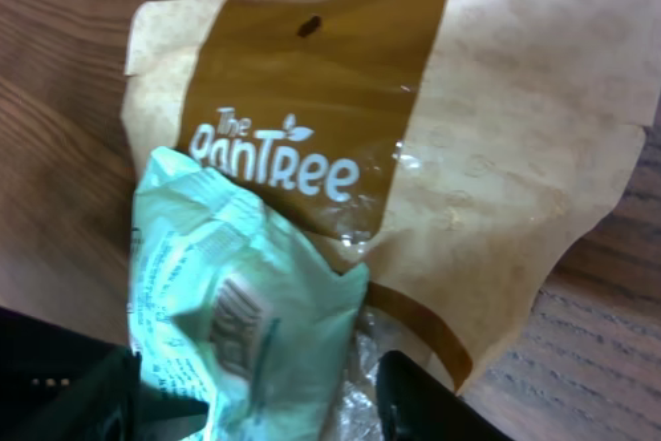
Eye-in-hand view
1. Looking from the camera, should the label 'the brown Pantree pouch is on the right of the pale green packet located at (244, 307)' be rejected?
No.
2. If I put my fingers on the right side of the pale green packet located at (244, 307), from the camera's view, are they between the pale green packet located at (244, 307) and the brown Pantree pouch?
Yes.
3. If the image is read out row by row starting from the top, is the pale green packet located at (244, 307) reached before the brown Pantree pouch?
No.
